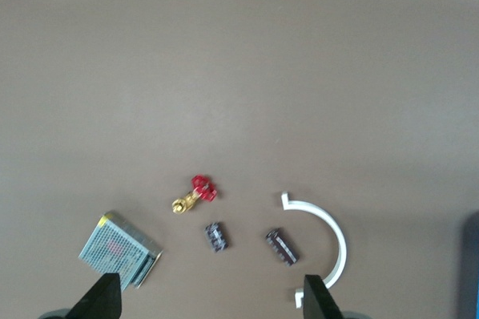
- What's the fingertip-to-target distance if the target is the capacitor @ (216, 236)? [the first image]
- Measured at the fingertips, my distance to the capacitor @ (216, 236) is 38.2 cm.
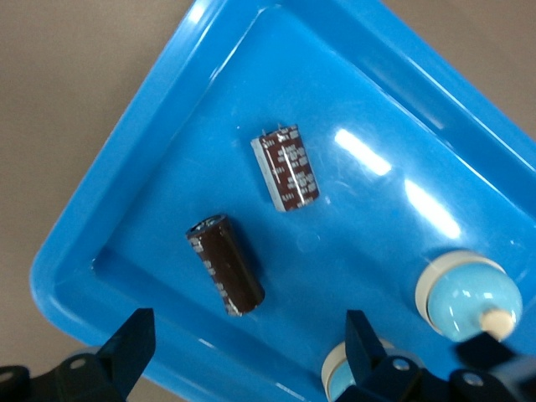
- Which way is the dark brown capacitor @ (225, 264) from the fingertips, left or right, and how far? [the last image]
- The lateral move that lines the hand up with the dark brown capacitor @ (225, 264) is 1.7 cm to the left.
